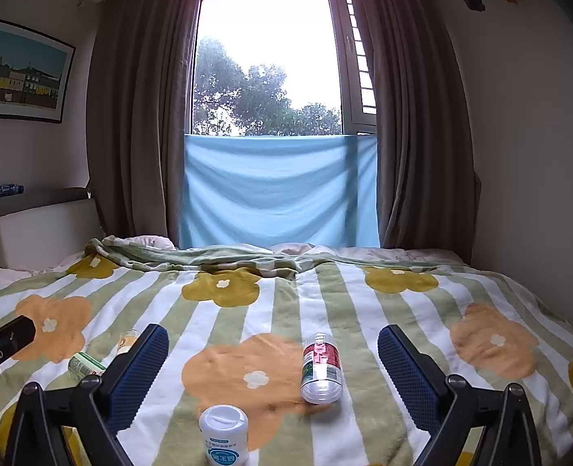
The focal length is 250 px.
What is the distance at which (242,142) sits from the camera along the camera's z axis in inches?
48.55

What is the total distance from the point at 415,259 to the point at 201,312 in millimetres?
911

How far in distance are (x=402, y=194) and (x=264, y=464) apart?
120.6 centimetres

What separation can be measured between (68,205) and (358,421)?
136.4cm

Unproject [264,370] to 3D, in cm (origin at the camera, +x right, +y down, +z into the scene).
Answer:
(-3.8, 24.8, 40.5)

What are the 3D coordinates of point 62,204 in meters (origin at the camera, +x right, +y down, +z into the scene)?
(-1.051, -0.169, 0.833)

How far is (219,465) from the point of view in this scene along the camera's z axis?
20.4 centimetres

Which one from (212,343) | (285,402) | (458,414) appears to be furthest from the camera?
(212,343)

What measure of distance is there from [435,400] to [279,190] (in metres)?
1.261

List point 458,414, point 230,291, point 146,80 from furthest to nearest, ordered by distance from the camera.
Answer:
point 146,80 > point 230,291 > point 458,414

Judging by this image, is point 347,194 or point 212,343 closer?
point 212,343

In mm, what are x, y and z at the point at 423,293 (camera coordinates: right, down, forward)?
(390, 161, 620)

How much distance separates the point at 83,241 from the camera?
0.934 m

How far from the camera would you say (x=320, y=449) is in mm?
235

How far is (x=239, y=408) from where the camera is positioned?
0.312 m

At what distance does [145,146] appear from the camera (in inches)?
39.59

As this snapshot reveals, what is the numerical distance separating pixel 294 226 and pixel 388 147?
64.5 centimetres

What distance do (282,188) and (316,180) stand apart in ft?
0.611

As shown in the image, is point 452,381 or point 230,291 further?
point 230,291

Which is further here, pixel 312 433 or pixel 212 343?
pixel 212 343

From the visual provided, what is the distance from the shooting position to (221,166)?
1.230 meters

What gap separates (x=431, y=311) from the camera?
21.35 inches

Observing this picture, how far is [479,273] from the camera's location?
67.9cm
